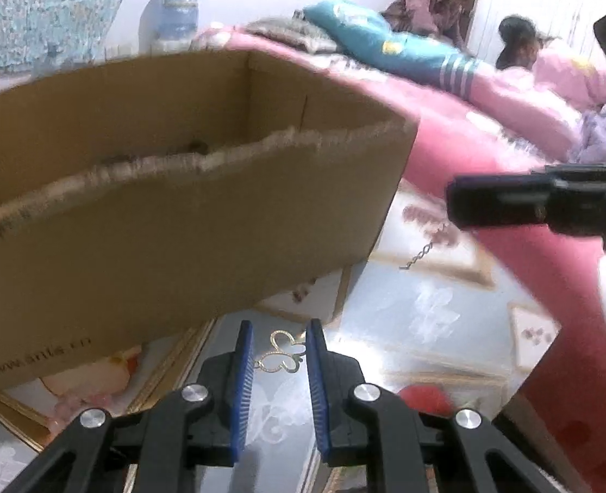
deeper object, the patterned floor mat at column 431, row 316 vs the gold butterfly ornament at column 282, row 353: the patterned floor mat
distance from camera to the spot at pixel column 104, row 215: 4.2 in
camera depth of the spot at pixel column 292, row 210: 6.6 in
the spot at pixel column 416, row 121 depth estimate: 7.2 in
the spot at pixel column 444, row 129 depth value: 17.0 in
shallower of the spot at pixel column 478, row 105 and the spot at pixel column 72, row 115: the spot at pixel column 72, row 115
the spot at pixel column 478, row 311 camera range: 9.2 in
